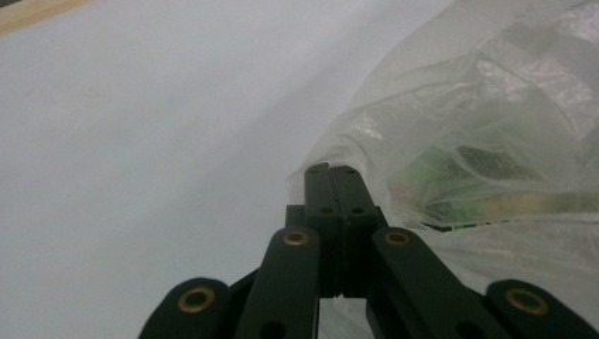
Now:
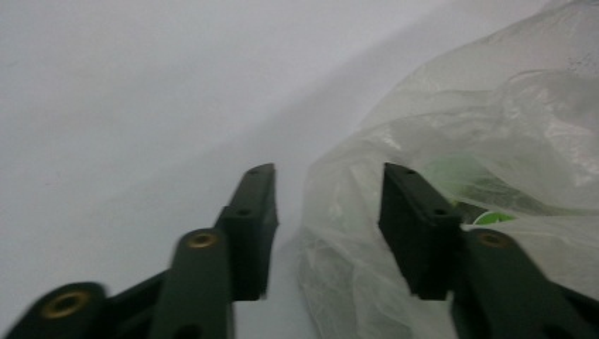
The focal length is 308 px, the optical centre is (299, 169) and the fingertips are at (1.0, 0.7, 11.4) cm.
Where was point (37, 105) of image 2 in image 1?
[52, 126]
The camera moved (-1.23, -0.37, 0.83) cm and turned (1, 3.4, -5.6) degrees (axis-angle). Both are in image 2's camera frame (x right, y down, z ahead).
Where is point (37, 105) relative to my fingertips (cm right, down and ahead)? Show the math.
In image 1: (52, 126)
Lens distortion: small
Corrected for the turn = (52, 126) rotated by (-1, -3.4, 5.6) degrees = (27, 103)
Parallax in x = 27 - 37 = -10 px
Pixels from centre = 27 - 299 = -272 px
Depth = (focal length * move right - pixels from centre * move ahead) / parallax = (308 * (-1.23) - (-272) * 0.83) / (-10) = (-378.84 - (-225.76)) / (-10) = -153.08 / (-10) = 15.3 cm
Right of the camera: about -13.2 cm
Down from the camera: about -3.3 cm
Offset = (right, down, depth) - fingertips = (-13.2, -3.3, 15.3) - (1.0, 0.7, 11.4) = (-14.2, -4.0, 3.9) cm
Is that point where the fingertips would close? no
